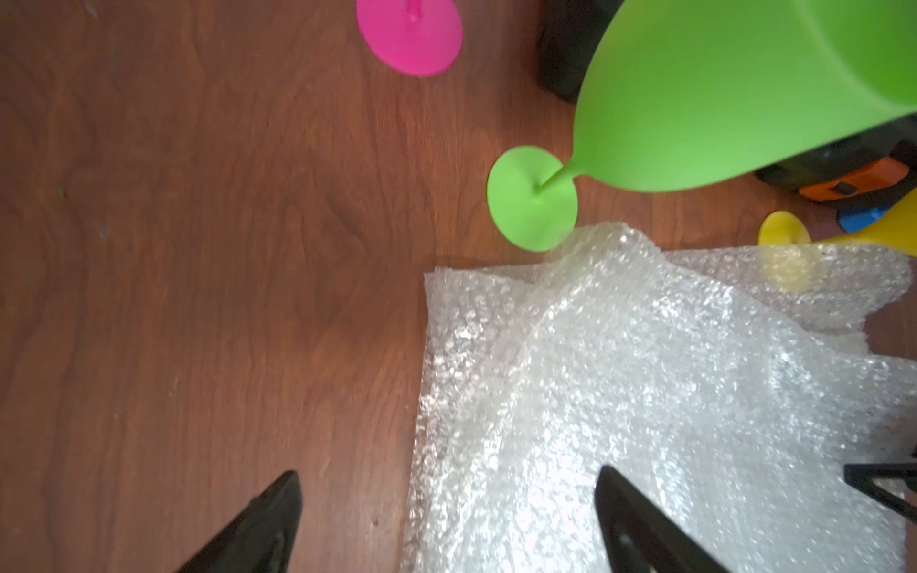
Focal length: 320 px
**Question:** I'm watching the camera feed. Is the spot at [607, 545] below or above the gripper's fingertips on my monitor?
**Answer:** below

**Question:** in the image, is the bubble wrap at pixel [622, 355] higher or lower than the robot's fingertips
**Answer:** higher

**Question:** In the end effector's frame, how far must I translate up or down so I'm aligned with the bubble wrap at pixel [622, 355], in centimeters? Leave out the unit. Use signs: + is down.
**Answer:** +5.7

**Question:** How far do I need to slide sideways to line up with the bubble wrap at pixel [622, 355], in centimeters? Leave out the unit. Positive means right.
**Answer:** +12.4

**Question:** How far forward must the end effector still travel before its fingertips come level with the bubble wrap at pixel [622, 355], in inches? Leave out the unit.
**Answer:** 5.0

